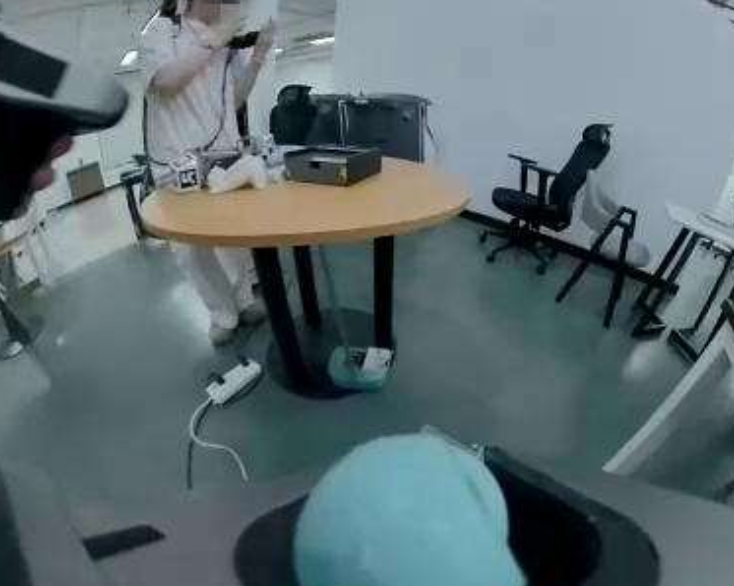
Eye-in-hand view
relative depth the spot at <483, 250> wrt the spot at <363, 337>:
0.71 meters
farther one between the spot at <241, 398> and the spot at <363, 58>:
the spot at <363, 58>
depth reading for the spot at <410, 244>:
2.18 meters
